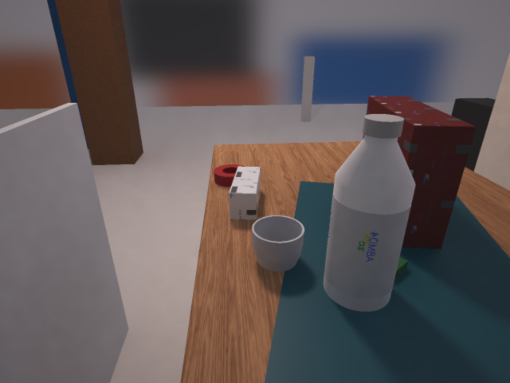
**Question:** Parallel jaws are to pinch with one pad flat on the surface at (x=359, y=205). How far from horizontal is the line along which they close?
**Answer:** 0 deg

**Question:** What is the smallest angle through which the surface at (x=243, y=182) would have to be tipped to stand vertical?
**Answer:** 90 deg

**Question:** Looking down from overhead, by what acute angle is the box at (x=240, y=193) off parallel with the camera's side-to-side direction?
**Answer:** 86 deg

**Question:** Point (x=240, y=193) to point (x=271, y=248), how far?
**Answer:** 12.6 cm

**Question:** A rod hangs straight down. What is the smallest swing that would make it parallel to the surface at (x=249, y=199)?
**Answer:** 0 deg

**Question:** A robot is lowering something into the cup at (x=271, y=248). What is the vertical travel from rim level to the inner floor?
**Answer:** 3.9 cm

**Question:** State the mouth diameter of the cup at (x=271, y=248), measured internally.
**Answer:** 5.4 cm

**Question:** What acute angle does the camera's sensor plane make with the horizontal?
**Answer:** 65 deg

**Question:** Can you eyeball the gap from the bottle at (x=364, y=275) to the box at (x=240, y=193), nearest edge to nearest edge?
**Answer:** 13.9 cm

